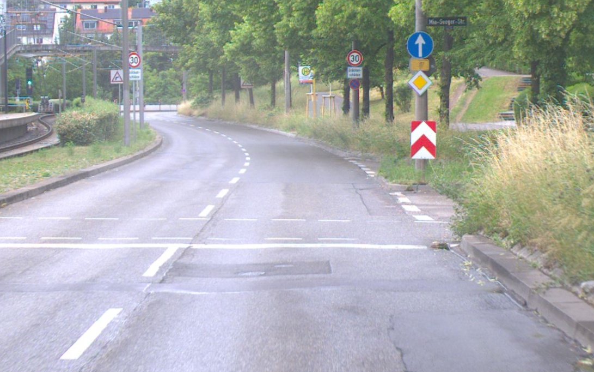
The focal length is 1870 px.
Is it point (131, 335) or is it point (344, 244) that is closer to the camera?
point (131, 335)

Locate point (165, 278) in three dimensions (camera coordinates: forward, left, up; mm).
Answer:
(18221, 1284, -891)

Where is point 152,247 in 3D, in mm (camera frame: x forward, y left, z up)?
(22352, 1734, -729)

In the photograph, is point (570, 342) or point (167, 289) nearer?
point (570, 342)

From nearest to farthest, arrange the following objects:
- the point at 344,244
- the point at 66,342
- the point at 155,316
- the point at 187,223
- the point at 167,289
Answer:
1. the point at 66,342
2. the point at 155,316
3. the point at 167,289
4. the point at 344,244
5. the point at 187,223

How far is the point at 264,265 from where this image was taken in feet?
65.8

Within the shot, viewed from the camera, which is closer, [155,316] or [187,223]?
[155,316]

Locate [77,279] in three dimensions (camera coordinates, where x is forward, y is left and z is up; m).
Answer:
(18.27, 2.15, -0.90)

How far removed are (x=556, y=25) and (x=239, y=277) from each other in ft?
61.3

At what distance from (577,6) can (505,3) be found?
199 inches

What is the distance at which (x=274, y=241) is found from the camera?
23.7m

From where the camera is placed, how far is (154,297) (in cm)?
1639

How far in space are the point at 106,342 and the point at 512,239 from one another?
824 cm

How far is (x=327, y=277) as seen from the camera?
60.0 feet

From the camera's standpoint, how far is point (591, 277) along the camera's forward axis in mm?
14779

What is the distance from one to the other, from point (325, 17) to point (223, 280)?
4854cm

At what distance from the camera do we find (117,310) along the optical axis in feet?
50.0

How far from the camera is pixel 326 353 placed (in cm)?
1228

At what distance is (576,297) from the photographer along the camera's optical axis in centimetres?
1471

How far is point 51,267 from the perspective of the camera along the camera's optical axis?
19.8 metres

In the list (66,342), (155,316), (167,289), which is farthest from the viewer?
(167,289)

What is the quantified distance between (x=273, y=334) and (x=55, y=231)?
1252 cm

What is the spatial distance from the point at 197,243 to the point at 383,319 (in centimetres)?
908
